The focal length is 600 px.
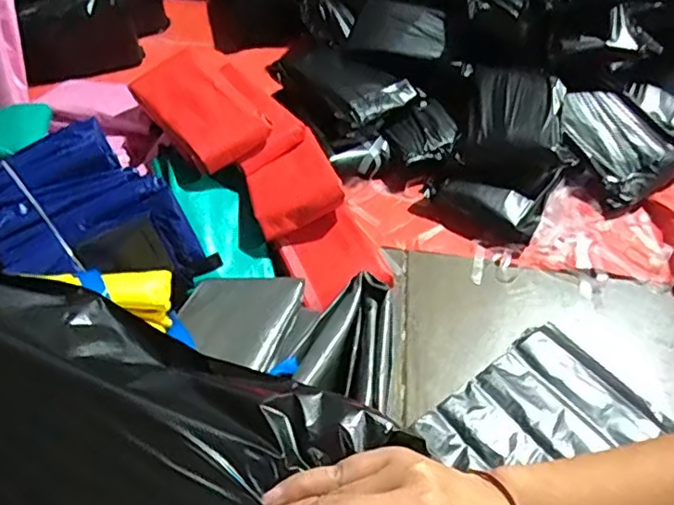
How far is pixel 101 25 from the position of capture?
145.4 cm

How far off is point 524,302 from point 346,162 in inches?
18.74

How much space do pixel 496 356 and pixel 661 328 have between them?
316 millimetres

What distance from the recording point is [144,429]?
323 millimetres

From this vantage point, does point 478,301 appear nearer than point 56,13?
Yes

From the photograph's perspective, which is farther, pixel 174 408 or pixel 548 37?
pixel 548 37

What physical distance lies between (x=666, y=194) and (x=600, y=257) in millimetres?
246

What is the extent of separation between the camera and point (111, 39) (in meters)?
1.487

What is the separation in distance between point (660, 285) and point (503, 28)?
0.666m

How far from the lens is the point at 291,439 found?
0.331 m

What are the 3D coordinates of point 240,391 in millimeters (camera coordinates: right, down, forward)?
(-58, 83, 357)

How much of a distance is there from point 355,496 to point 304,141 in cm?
96.5

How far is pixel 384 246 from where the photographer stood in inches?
47.41

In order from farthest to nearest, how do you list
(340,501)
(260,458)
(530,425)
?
1. (530,425)
2. (260,458)
3. (340,501)

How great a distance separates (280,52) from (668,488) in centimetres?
144.9

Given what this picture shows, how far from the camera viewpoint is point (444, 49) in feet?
4.639

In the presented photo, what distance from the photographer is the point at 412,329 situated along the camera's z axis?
3.540 ft

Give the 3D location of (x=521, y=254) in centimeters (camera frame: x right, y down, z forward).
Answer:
(36.9, 0.5, 119.2)

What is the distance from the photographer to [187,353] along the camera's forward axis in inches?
15.72

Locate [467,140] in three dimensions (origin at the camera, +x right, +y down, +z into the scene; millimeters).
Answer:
(286, -247, 1313)

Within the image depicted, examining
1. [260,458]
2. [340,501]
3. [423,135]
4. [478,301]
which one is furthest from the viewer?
[423,135]

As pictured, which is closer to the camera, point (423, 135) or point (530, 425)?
point (530, 425)

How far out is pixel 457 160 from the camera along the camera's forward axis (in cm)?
124.1
